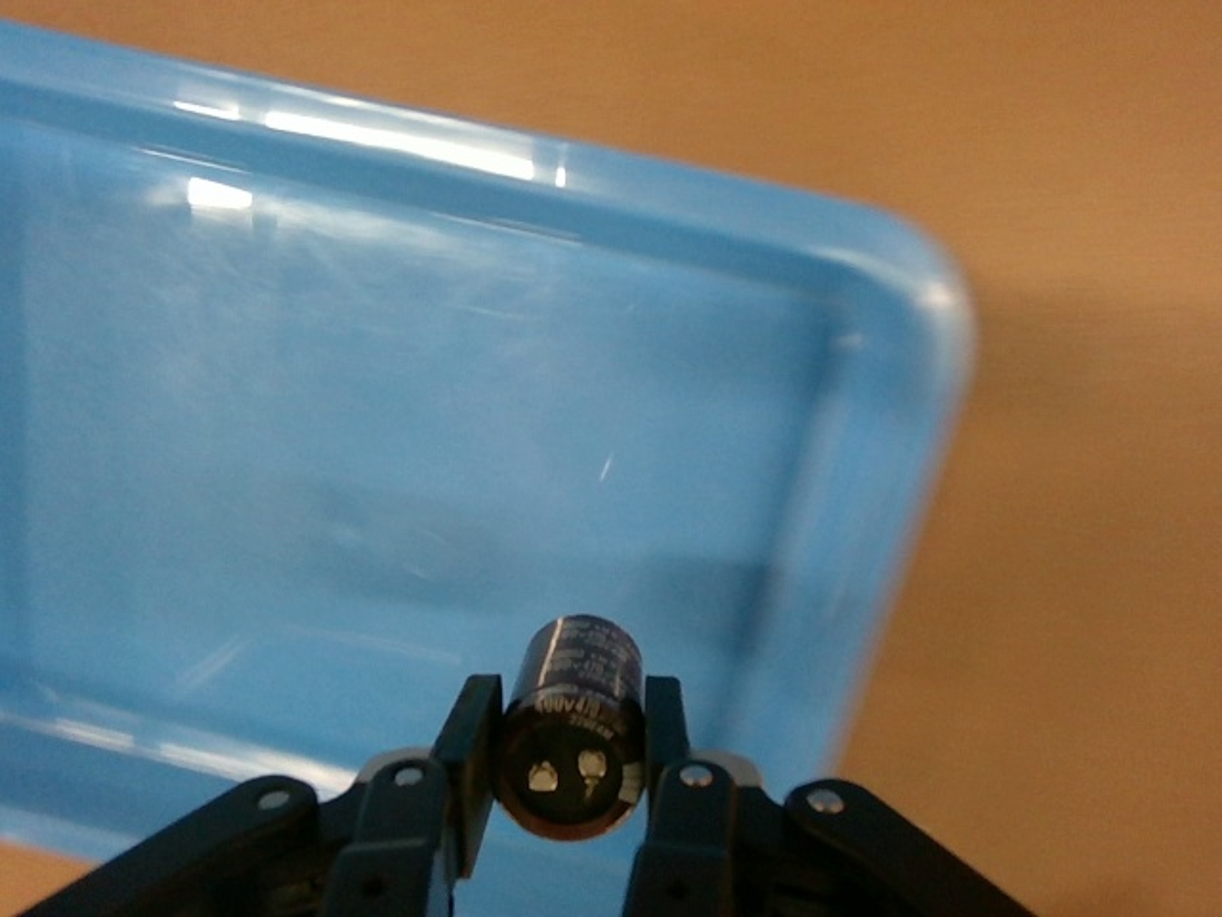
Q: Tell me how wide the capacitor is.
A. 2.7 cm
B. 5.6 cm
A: A
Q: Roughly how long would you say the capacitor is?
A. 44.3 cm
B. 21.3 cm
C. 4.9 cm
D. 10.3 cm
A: C
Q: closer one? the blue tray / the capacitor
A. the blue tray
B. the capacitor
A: B
